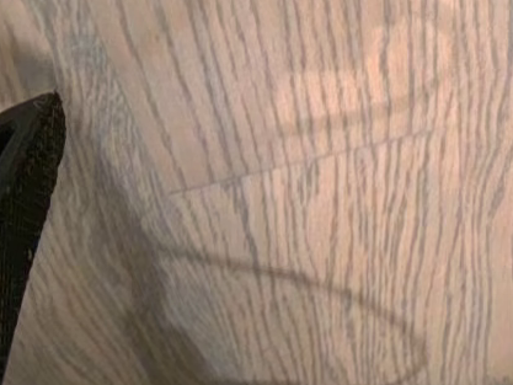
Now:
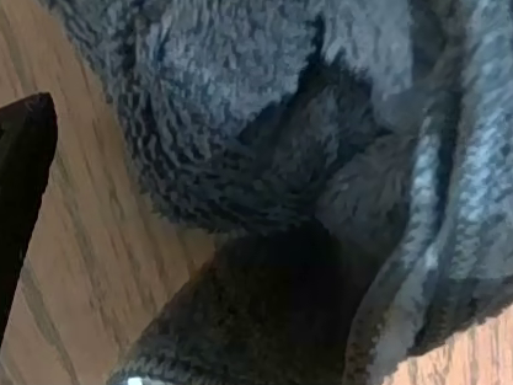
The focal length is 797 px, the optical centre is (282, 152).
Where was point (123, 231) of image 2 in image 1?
out of view
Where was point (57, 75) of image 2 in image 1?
out of view
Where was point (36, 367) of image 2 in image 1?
out of view
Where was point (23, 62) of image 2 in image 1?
out of view
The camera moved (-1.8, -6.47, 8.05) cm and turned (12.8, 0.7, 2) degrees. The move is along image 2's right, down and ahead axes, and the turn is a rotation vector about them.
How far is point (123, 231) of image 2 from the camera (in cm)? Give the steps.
Match in image 1: out of view, so can't triangulate
Estimated depth ≈ 16.2 cm
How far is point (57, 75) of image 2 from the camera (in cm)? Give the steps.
Match in image 1: out of view, so can't triangulate
Estimated depth ≈ 14.4 cm
